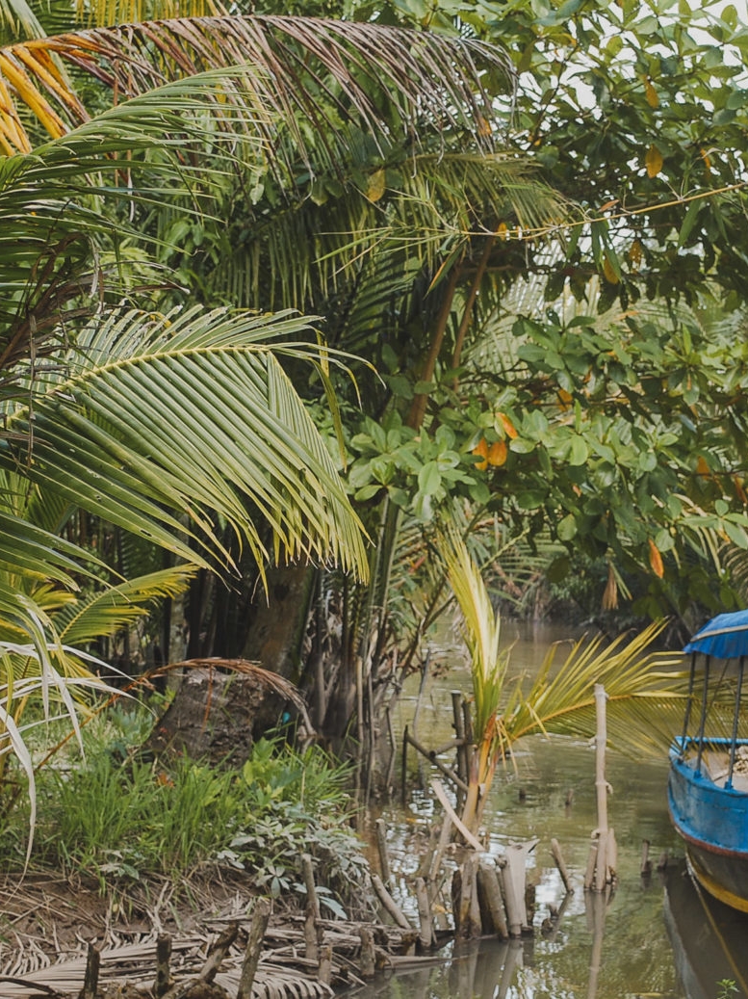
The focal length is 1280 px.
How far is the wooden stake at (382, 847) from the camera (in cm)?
717.2
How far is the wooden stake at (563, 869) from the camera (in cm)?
773.8
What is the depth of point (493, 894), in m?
7.016
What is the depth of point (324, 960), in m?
5.691
